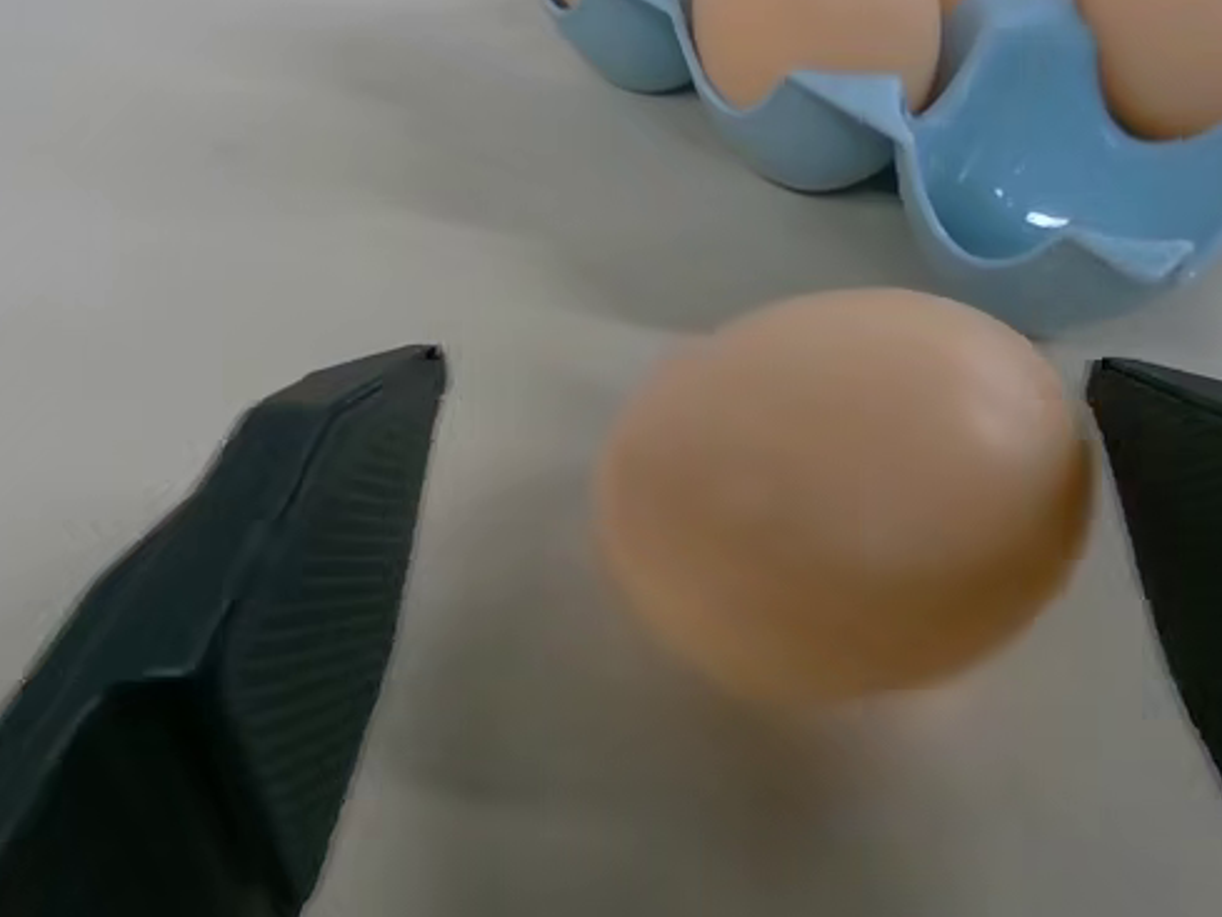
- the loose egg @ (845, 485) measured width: 0.046 m.
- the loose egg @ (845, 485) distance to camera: 0.080 m.
